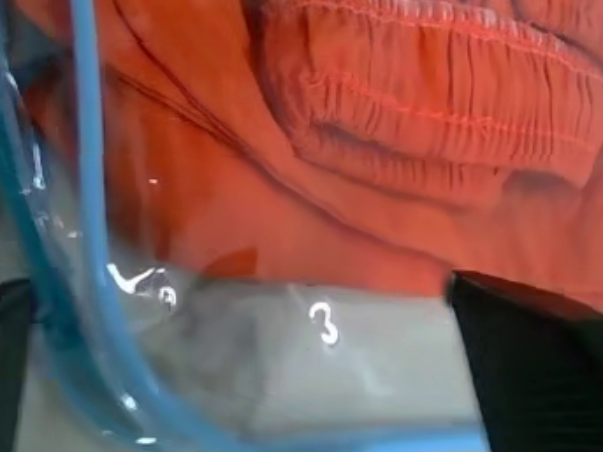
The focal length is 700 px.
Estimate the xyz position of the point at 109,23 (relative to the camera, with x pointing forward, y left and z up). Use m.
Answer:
(0.104, 0.029, 0.031)

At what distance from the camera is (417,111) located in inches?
4.96

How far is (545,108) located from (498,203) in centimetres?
2.1

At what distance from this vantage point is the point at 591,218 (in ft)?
0.535

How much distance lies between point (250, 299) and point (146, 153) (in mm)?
33

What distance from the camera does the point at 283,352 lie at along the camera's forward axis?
0.416 ft

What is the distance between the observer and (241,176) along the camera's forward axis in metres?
0.117

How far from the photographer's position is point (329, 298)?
0.434 ft

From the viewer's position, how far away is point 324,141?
0.400 feet

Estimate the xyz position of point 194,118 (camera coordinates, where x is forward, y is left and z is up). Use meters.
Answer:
(0.111, 0.017, 0.017)

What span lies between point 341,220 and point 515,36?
50 mm

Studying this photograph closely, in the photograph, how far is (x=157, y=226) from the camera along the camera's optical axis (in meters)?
0.112

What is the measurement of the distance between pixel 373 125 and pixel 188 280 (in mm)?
42

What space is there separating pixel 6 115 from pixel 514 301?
0.077m

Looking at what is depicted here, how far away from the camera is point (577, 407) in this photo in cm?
7.4

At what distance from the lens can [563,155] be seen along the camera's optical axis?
0.489ft

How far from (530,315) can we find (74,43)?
70 millimetres

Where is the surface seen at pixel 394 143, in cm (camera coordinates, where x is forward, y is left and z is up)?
(12.7, -1.6, 1.5)
